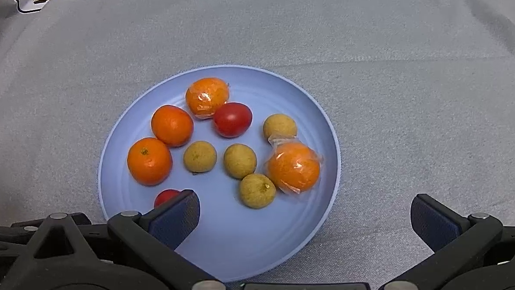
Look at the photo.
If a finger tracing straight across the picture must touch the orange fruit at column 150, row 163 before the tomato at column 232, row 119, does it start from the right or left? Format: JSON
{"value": "left"}
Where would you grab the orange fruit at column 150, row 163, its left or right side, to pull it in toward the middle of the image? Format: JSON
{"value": "right"}
